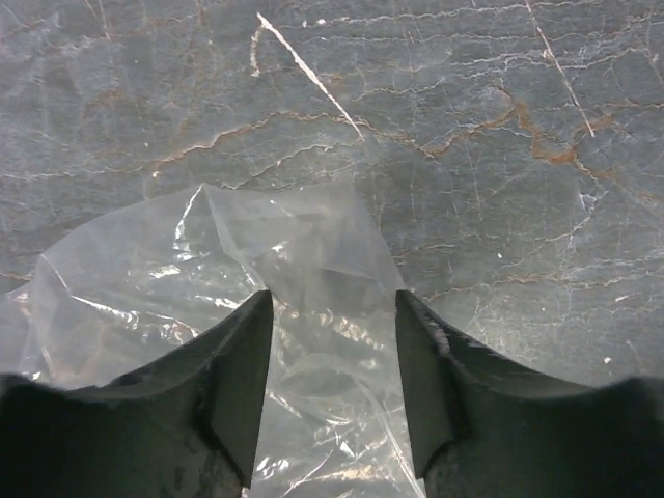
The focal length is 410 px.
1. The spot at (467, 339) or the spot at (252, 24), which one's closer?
spot at (467, 339)
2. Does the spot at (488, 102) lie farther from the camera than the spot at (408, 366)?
Yes
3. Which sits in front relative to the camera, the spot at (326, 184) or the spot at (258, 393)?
spot at (258, 393)
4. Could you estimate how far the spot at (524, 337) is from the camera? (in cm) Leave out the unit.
17.4
